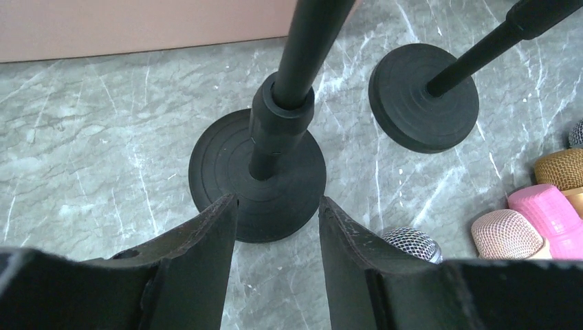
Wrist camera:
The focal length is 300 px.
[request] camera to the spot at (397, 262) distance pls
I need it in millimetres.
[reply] 69 millimetres
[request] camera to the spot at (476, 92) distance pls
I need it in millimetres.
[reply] 290 millimetres
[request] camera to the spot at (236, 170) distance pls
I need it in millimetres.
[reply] 229 millimetres
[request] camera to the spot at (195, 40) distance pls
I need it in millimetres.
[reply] 247 millimetres
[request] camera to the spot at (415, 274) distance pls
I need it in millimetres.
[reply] 42 millimetres
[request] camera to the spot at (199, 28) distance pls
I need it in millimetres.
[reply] 230 millimetres
